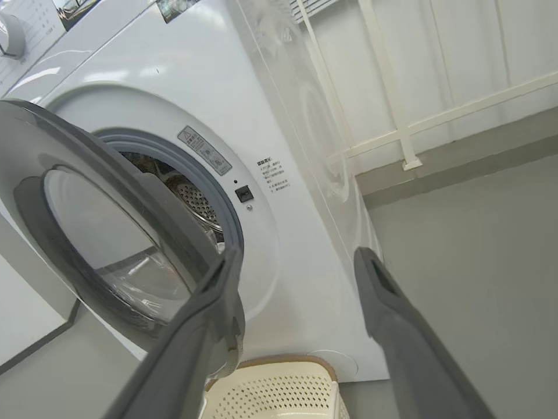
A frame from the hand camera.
Depth-wise, of point 209,178 and point 524,45, the nearer is point 209,178.
In camera coordinates, point 326,137 has a depth of 54 centimeters.
Between point 232,46 and point 460,37, the one more in the foreground is point 232,46.
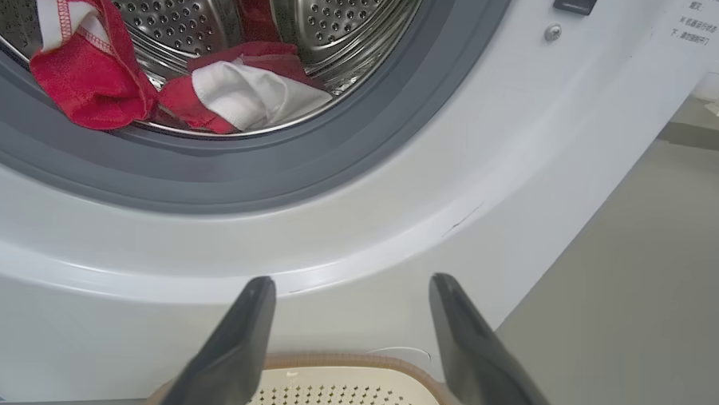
Depth-wise, of point 423,96 and point 191,236, the nearer is point 423,96.
In camera coordinates, point 633,219 has a depth of 87 centimeters.
Between point 54,256 and point 333,51, the one more in the foreground is point 54,256.
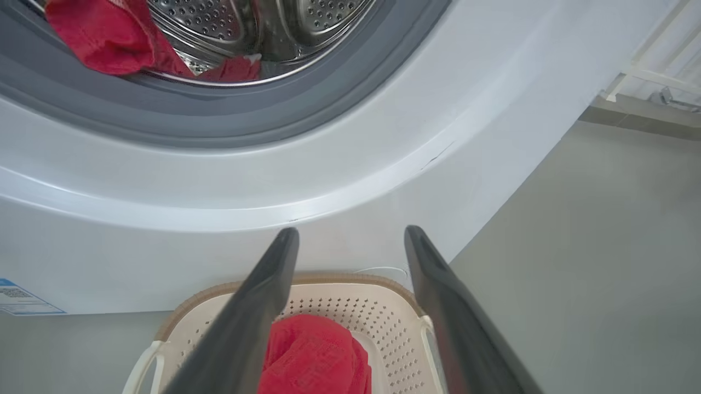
Depth-wise, of point 211,173 and point 349,278, the nearer is point 211,173.
In camera coordinates, point 64,189 has a depth of 19 centimeters.
Between point 309,158 and point 452,41, the one more in the foreground is point 452,41.
